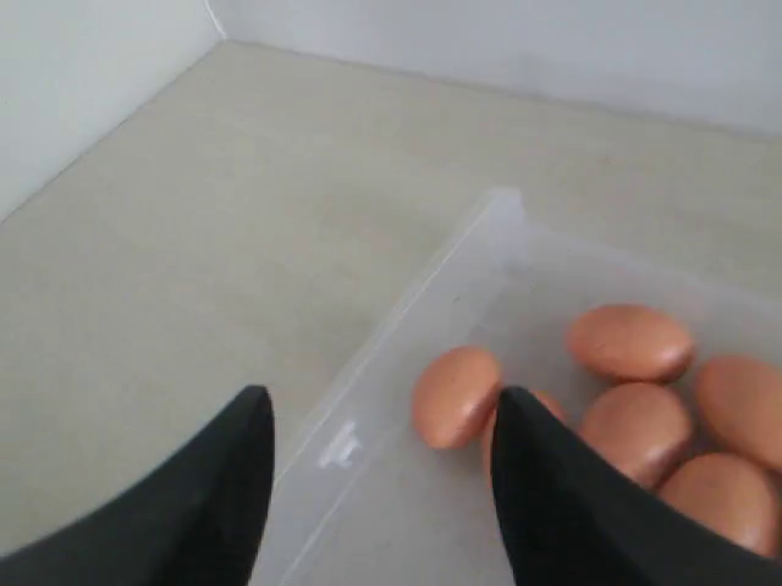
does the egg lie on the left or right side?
right
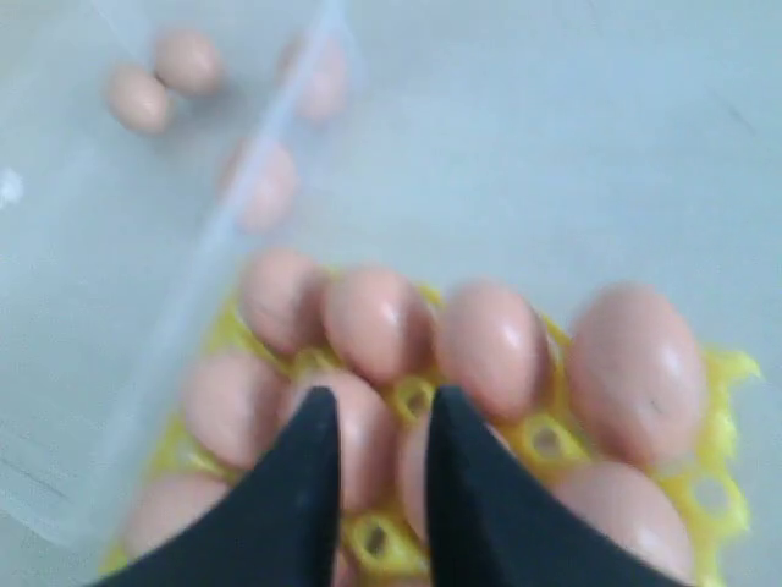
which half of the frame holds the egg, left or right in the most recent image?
right
